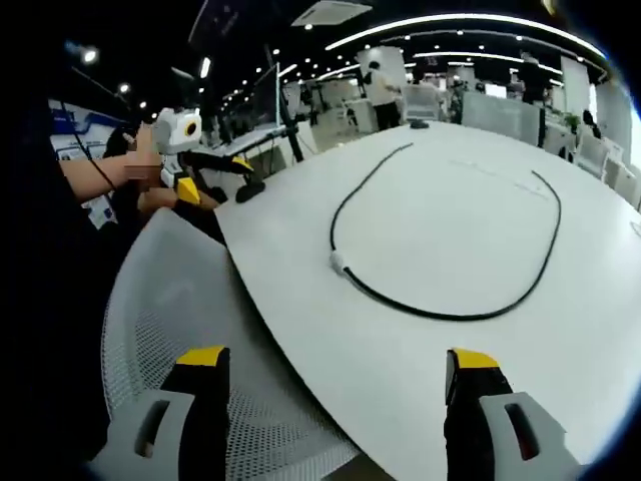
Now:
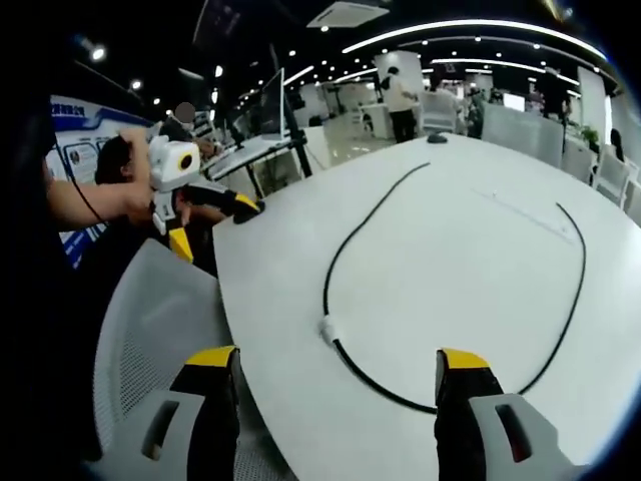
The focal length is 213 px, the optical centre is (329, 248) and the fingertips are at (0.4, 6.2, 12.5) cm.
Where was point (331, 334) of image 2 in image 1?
[341, 264]
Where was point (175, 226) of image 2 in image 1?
[184, 176]
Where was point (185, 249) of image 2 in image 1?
[195, 194]
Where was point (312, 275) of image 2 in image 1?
[317, 227]
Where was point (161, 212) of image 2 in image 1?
[170, 168]
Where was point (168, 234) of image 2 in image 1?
[178, 183]
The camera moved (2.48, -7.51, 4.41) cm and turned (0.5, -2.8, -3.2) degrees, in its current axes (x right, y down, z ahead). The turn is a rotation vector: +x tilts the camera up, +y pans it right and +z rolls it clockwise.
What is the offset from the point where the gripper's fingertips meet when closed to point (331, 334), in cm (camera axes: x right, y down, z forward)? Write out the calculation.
In image 1: (341, 264)
Lens distortion: too large to triangulate
Estimated depth ≈ 24.1 cm
Right of the camera ≈ 0.2 cm
Down from the camera ≈ 10.3 cm
From the fingertips = (right, down, depth) − fingertips = (0.2, 10.3, 24.1) − (0.4, 6.2, 12.5) = (-0.2, 4.1, 11.6) cm
Between the fingers? no
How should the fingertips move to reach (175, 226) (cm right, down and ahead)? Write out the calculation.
In image 1: (184, 176)
Lens distortion: too large to triangulate
Estimated depth ≈ 21.4 cm
Right of the camera ≈ -19.3 cm
Down from the camera ≈ -2.8 cm
From the fingertips = (right, down, depth) − fingertips = (-19.3, -2.8, 21.4) − (0.4, 6.2, 12.5) = (-19.7, -9.0, 8.9) cm
Between the fingers? no
